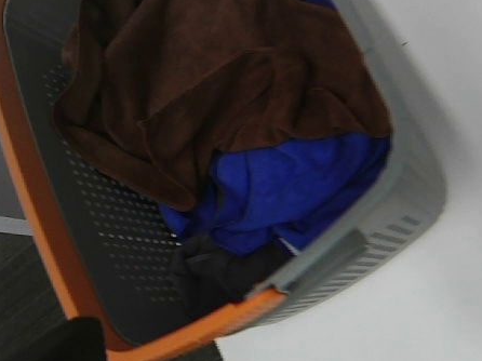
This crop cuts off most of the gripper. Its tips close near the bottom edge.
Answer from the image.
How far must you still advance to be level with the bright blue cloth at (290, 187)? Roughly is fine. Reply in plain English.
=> The bright blue cloth at (290, 187): 31 cm.
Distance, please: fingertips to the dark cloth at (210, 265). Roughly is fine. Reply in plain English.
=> 35 cm.
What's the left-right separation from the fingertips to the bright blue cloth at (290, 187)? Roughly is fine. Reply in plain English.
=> 2 cm to the left.
